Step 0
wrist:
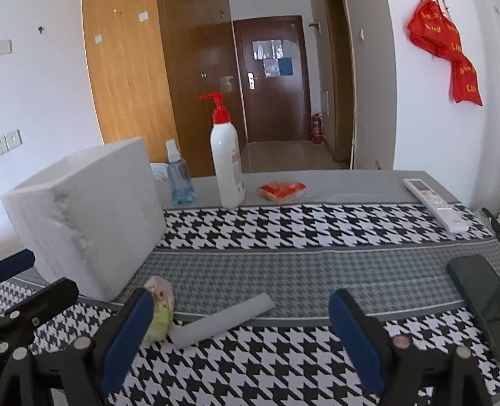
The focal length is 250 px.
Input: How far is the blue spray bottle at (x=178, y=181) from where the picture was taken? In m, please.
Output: Roughly 0.456m from the viewpoint.
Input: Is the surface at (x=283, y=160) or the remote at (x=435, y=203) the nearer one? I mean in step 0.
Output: I'd say the remote at (x=435, y=203).
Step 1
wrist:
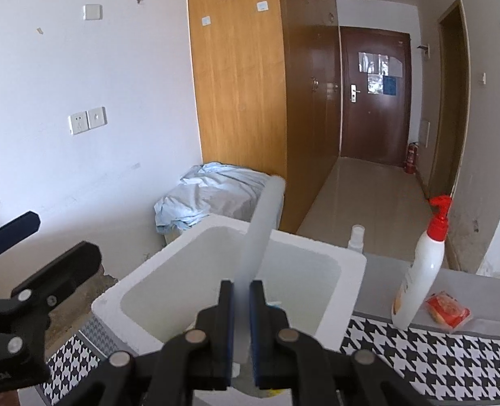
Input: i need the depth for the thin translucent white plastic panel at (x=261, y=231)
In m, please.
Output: Roughly 0.134m.
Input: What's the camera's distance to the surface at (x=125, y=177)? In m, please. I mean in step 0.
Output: 0.285m, roughly.
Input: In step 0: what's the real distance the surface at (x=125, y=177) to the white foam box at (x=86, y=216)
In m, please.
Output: Best guess: 0.080m.
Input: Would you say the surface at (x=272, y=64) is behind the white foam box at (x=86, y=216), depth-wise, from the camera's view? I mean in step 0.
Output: yes
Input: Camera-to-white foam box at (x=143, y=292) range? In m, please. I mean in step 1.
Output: About 0.189m from the camera.
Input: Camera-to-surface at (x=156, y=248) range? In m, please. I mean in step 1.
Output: Around 1.368m.
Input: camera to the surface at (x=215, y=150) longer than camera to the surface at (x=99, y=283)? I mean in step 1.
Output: yes
